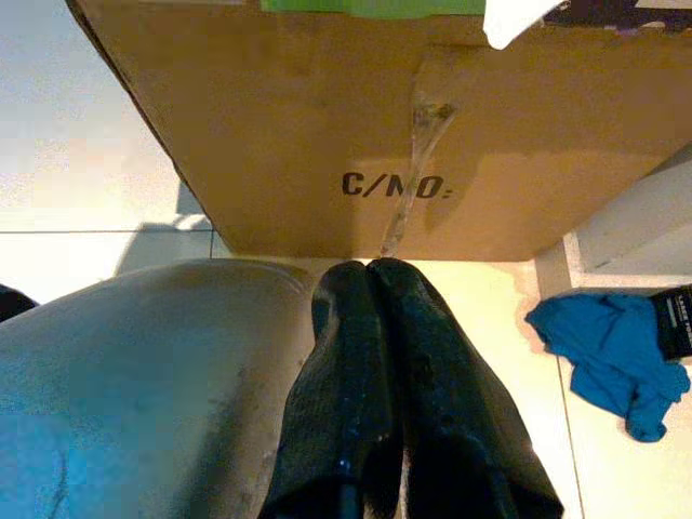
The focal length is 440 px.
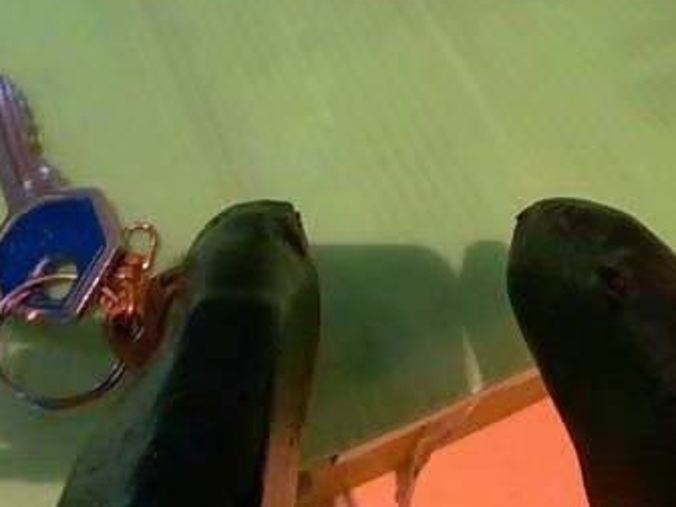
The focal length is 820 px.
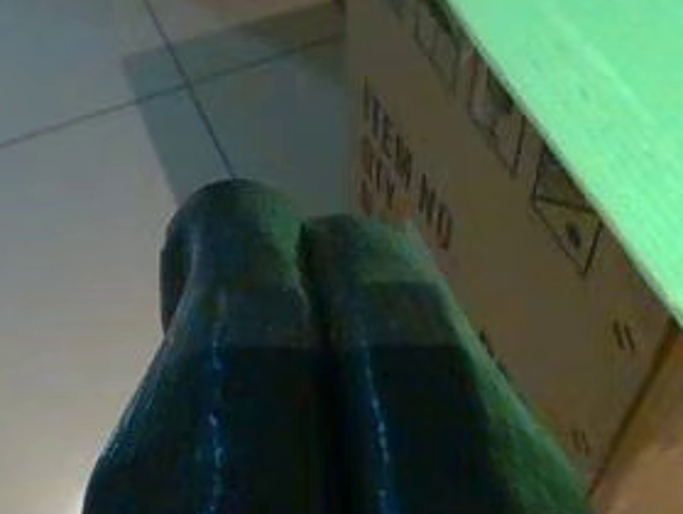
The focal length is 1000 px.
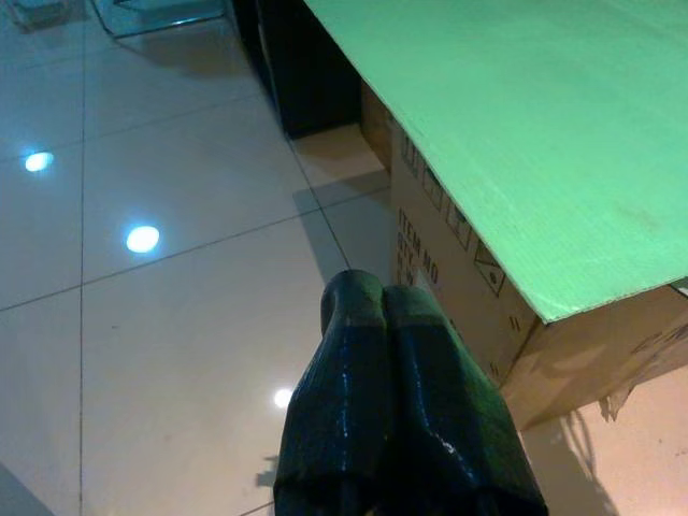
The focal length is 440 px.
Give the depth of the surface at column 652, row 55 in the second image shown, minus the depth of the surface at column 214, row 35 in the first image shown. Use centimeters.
-14.5
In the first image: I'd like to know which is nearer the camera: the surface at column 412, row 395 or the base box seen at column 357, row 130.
surface at column 412, row 395
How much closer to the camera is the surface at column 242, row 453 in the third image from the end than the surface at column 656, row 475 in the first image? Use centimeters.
58.6
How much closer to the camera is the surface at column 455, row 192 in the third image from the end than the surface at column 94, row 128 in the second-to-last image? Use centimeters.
84.5
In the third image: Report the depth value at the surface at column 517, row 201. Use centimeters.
46.7
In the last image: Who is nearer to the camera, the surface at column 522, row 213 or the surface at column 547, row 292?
surface at column 547, row 292
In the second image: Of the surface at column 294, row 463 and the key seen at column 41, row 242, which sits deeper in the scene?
key seen at column 41, row 242
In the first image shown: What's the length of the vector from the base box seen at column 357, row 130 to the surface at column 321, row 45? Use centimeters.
10.4
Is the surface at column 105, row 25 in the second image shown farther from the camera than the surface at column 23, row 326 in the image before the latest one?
Nope.
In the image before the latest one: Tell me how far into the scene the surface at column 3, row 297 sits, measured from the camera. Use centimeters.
87.0
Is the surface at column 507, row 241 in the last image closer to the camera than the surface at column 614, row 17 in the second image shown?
Nope.
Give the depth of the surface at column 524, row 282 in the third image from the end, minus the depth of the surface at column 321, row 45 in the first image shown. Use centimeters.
-21.1
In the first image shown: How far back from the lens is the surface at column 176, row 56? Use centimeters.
32.8
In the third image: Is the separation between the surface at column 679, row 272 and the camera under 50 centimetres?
Yep.
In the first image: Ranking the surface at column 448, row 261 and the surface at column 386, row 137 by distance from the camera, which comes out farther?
surface at column 448, row 261
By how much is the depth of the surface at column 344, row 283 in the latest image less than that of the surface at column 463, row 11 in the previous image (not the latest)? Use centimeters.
18.6
